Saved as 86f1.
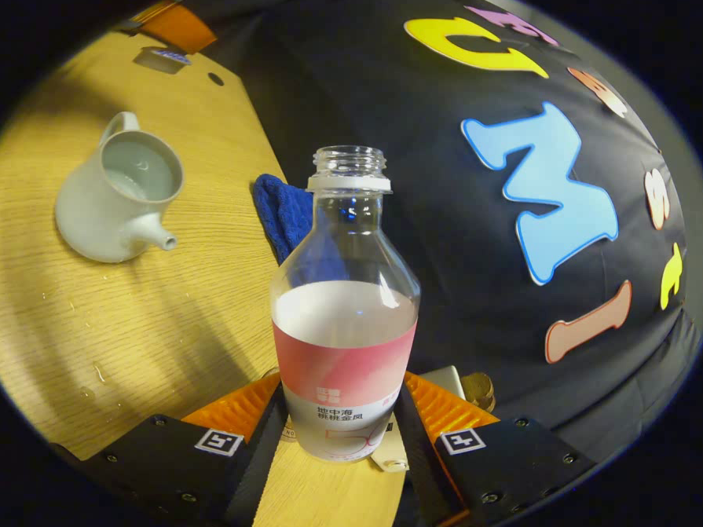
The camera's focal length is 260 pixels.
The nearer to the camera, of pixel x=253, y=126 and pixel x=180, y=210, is pixel x=180, y=210.
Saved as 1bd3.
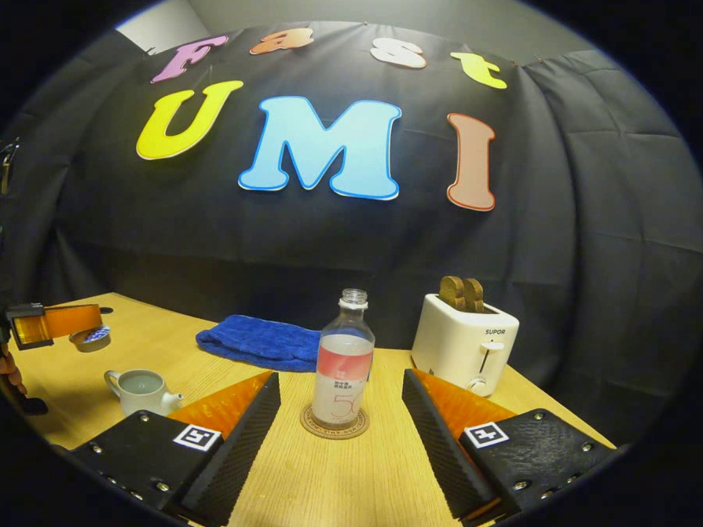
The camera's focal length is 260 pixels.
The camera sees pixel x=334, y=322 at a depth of 9.0 inches.
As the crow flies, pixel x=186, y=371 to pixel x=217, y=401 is 11.2 inches.
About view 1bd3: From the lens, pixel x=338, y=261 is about 19.3 inches away.
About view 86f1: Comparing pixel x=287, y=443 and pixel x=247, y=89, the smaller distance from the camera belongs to pixel x=287, y=443.
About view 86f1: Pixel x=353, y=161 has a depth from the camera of 2.8 inches.
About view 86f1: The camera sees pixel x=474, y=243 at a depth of 14.8 inches.
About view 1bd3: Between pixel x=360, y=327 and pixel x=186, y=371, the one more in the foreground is pixel x=360, y=327.
